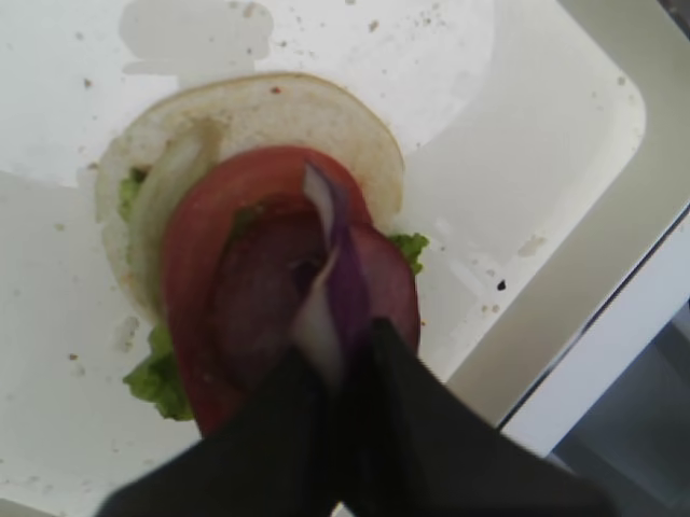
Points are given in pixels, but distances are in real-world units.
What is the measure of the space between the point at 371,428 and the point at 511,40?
0.121 m

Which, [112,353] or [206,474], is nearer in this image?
[206,474]

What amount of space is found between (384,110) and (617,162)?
0.087 m

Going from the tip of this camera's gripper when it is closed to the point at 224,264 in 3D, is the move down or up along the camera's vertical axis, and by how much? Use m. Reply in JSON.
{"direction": "up", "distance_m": 0.021}

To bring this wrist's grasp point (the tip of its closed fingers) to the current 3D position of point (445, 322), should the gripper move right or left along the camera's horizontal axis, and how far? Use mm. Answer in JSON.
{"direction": "right", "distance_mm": 35}

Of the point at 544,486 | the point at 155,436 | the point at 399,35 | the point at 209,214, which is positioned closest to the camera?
the point at 544,486

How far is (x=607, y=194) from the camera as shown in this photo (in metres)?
0.186

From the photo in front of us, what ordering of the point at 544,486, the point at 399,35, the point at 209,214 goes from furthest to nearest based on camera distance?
the point at 399,35, the point at 209,214, the point at 544,486

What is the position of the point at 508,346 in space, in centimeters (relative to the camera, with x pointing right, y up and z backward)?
(5.8, -4.0, -18.9)

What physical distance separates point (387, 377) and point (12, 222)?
11.7 centimetres

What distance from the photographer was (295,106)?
5.48 inches

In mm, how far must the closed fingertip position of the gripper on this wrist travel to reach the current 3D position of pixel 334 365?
22

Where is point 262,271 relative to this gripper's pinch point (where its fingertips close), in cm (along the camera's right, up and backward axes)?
(-2.1, 1.9, -0.1)

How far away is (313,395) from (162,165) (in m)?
0.076

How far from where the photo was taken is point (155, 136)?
5.34 inches

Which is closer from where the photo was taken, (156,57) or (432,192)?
(156,57)

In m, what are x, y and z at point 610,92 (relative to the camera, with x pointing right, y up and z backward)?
(0.086, 0.046, -0.174)

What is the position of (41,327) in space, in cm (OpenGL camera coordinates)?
(-9.1, -2.8, -15.8)

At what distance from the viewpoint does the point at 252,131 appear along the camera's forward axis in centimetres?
13.9

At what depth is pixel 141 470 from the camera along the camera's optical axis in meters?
0.184

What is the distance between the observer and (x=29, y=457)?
172 millimetres

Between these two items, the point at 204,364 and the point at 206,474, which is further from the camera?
the point at 204,364

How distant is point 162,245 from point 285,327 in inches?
1.49

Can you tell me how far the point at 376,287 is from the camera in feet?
0.451

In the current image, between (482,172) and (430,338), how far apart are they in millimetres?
63

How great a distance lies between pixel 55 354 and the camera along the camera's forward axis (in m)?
0.162

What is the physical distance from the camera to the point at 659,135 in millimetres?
179
